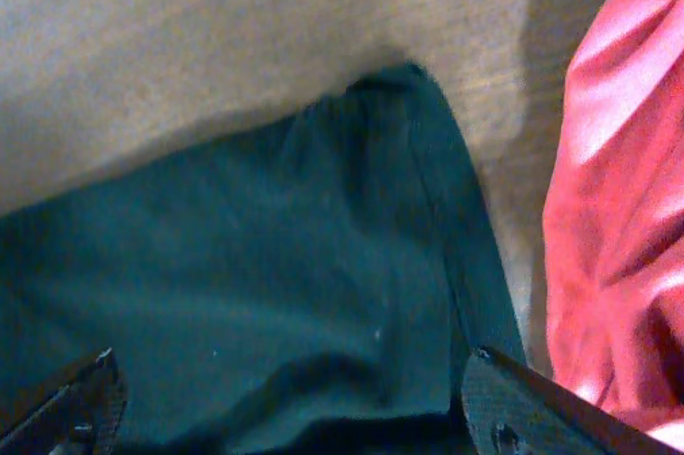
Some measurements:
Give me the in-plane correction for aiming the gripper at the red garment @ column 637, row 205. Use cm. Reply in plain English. Needs 9.5 centimetres to the right and 2.2 centimetres up to point at the red garment.
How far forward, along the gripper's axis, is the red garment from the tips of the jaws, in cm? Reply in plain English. The red garment is 3.9 centimetres ahead.
